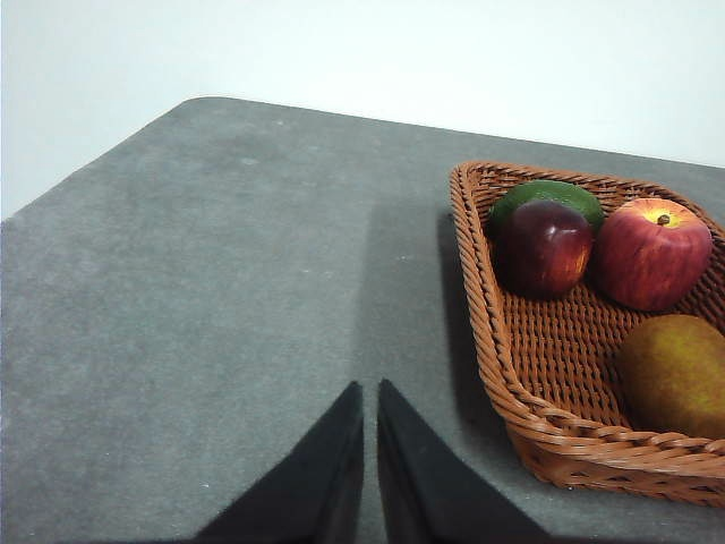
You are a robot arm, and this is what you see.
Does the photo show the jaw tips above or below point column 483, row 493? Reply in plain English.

In the photo, the jaw tips are above point column 483, row 493.

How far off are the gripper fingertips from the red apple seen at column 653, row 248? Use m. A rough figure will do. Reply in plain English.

Close to 0.27 metres.

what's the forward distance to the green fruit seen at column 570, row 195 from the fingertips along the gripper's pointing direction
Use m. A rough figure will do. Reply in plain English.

0.28 metres.

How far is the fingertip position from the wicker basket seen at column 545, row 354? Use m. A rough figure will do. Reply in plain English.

Around 0.21 metres to the wicker basket seen at column 545, row 354.

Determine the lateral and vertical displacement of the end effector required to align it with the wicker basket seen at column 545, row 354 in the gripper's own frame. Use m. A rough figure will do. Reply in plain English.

The sideways and vertical offset from the gripper's axis to the wicker basket seen at column 545, row 354 is 0.10 metres right and 0.08 metres down.

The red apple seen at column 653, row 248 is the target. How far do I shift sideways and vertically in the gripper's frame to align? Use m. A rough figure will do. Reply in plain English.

To center the red apple seen at column 653, row 248 on the tool axis, the gripper moves 0.17 metres right and 0.03 metres down.

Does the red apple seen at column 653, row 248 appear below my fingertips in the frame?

No.

